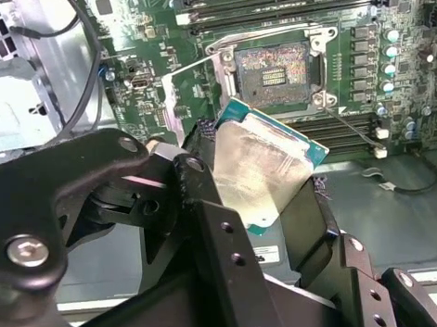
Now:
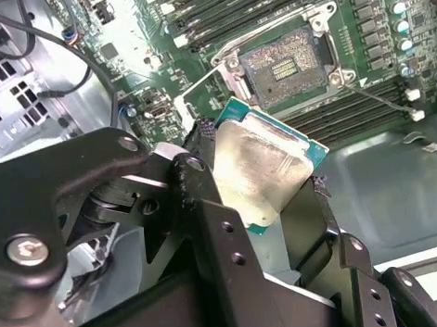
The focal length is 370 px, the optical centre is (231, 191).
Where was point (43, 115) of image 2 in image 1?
[10, 51]
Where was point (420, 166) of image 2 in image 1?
[373, 200]
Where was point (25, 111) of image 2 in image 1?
out of view
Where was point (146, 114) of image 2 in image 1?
[125, 82]
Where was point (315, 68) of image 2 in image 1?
[303, 84]
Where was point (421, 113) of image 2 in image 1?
[384, 152]
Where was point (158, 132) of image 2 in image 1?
[132, 103]
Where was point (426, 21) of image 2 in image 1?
[409, 71]
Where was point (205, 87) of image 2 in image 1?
[193, 72]
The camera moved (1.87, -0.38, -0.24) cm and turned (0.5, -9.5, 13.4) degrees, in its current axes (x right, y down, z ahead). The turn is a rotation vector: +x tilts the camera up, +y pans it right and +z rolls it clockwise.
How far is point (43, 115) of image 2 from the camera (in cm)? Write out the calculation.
In image 1: (10, 51)
Lens distortion: small
With the camera's turn undone = (10, 51) rotated by (-0.5, 9.5, -13.4) degrees = (63, 110)
Shift in x = 63 - 43 = 20 px
Pixels from centre = 63 - 231 = -168 px
Depth = (focal length × move right - pixels from centre × move ahead) / shift = (370 × 1.87 - (-168) × (-0.24)) / 20 = (691.9 - 40.32) / 20 = 651.58 / 20 = 32.6 cm
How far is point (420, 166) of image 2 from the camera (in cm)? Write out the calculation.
In image 1: (373, 200)
Lens distortion: small
With the camera's turn undone = (373, 200) rotated by (-0.5, 9.5, -13.4) degrees = (447, 161)
Shift in x = 447 - 420 = 27 px
Pixels from centre = 447 - 231 = 216 px
Depth = (focal length × move right - pixels from centre × move ahead) / shift = (370 × 1.87 - 216 × (-0.24)) / 27 = (691.9 - (-51.84)) / 27 = 743.74 / 27 = 27.5 cm
